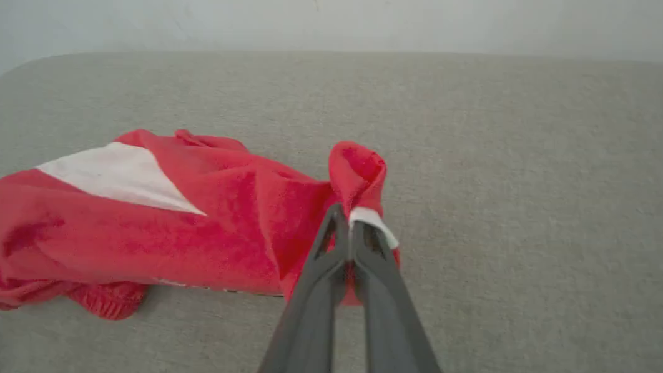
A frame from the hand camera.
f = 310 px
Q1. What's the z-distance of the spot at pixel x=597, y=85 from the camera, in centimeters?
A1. 22.4 cm

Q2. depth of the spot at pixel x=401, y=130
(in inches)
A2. 9.1 in

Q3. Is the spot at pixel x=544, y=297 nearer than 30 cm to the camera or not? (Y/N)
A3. Y

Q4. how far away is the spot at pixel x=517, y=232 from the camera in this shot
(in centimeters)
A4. 16.9 cm

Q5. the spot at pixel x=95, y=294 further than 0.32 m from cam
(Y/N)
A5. N

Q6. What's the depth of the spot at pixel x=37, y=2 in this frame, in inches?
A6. 22.4 in

